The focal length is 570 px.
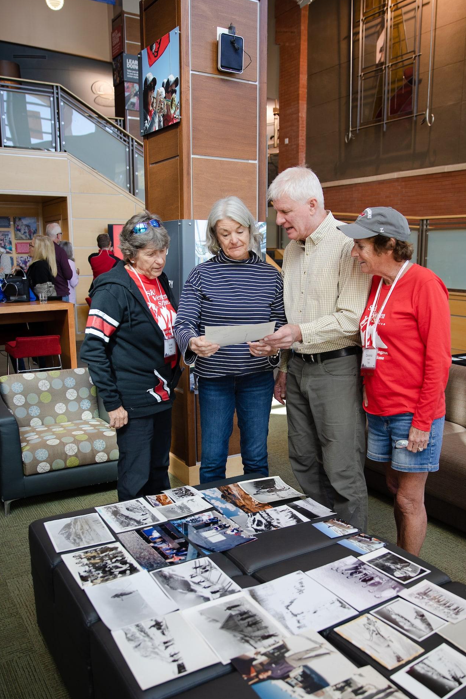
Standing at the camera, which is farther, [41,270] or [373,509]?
[41,270]

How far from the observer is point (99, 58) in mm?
15249

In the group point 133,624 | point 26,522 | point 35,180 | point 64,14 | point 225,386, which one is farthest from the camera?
point 64,14

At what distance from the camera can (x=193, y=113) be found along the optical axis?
3.55 m

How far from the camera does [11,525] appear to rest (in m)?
3.27

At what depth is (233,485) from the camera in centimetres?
243

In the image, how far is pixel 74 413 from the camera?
12.9ft

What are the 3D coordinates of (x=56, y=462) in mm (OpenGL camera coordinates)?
(-1067, -685, -3450)

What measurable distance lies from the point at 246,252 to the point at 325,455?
951 millimetres

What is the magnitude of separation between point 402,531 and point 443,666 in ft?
3.62

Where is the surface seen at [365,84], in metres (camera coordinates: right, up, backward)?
(2.50, 4.96, -11.07)

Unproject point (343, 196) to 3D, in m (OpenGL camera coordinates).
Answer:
(2.21, 3.04, -11.59)

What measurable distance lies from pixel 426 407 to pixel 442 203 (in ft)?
27.9

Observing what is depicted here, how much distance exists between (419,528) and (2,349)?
6737 millimetres

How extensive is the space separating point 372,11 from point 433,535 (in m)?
10.6

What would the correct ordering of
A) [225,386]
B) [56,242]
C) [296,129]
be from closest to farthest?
[225,386] → [56,242] → [296,129]

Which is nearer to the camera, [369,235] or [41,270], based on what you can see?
[369,235]

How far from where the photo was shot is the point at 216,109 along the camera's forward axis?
362 cm

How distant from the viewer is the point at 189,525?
80.9 inches

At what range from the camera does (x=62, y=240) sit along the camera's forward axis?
9.03 m

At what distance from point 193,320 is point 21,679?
5.07 ft

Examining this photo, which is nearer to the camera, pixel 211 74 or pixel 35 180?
pixel 211 74

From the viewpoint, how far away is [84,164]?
9.65 m
